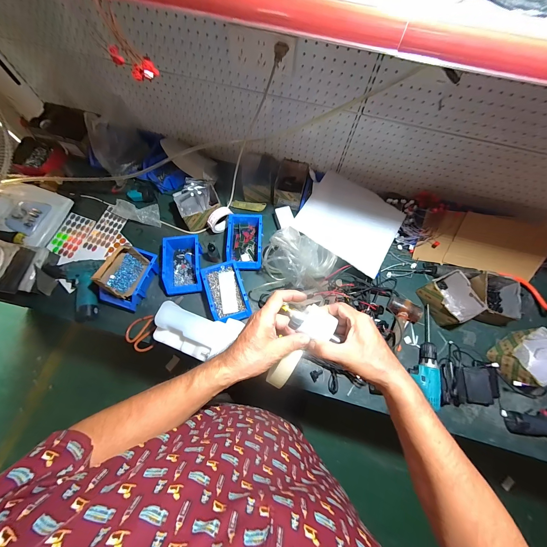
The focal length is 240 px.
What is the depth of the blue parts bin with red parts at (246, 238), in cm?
82.9
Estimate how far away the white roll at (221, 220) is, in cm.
85.2
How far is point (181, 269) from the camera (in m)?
0.769
